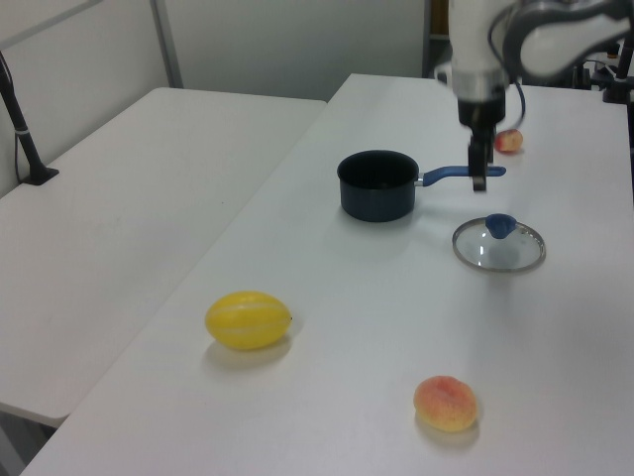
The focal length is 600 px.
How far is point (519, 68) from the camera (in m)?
0.816
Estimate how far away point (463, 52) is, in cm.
90.5
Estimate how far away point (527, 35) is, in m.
0.785
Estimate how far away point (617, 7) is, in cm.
75.2
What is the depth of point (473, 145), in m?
0.968
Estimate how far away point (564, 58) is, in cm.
78.8
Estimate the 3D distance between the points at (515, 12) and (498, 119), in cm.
18.0
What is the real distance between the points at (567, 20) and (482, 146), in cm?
23.9
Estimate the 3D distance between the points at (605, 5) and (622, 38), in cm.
5.0
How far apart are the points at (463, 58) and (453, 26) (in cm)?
4.9
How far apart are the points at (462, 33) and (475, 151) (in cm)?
18.6
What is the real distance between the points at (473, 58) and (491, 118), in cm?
10.9
